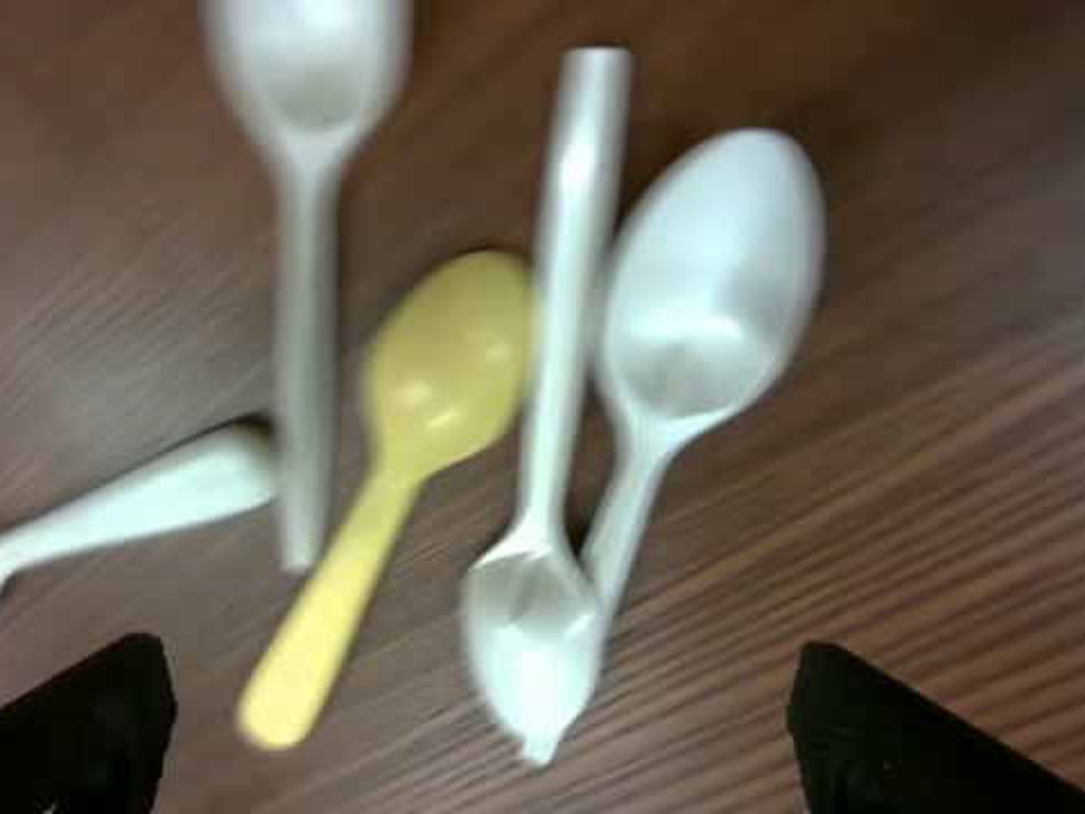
Query: Reading the image from its right edge, does the pale handle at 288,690 come later than the yellow spoon at 453,342?
Result: Yes
Query: A speaker who always confuses left and right asks for 'the left one' of the pale handle and the yellow spoon at 453,342 in this picture. Which do they actually want, the pale handle or the yellow spoon at 453,342?
Result: The yellow spoon
